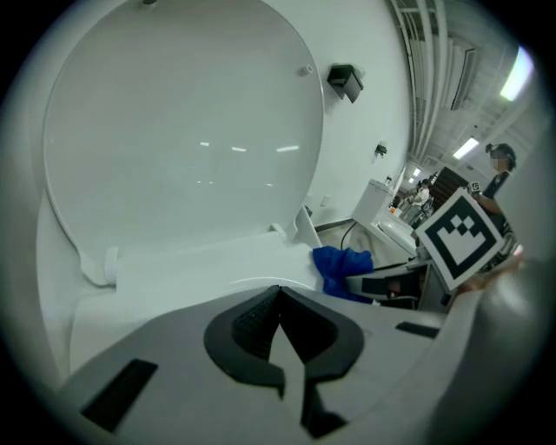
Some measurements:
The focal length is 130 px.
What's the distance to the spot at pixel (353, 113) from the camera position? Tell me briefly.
It's 24.6 inches away.
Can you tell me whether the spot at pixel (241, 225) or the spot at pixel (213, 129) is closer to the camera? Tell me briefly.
The spot at pixel (213, 129) is closest.
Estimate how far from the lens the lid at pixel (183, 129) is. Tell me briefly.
That's 4.2 inches.
